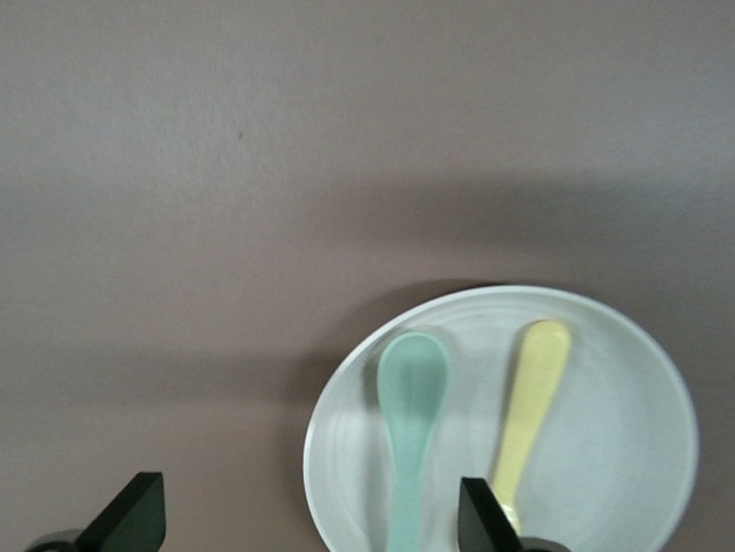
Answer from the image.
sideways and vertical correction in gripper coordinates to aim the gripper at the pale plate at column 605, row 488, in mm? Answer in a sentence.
The in-plane displacement from the gripper axis to the pale plate at column 605, row 488 amounts to 159 mm right and 46 mm down.
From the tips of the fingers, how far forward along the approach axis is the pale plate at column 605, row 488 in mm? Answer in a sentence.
The forward offset of the pale plate from the gripper's fingertips along the approach axis is 115 mm.
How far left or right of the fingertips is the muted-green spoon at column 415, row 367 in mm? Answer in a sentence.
With respect to the gripper tips, the lateral displacement of the muted-green spoon at column 415, row 367 is 47 mm right.
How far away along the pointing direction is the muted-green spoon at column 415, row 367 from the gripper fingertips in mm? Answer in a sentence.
Measured along the approach axis, the fingertips are short of the muted-green spoon at column 415, row 367 by 95 mm.
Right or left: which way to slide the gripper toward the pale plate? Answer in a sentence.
Aligning the TCP with the pale plate requires a shift to the right.
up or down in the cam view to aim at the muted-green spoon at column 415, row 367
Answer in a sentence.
Seen from the hand camera, aiming at the muted-green spoon at column 415, row 367 calls for a shift up.
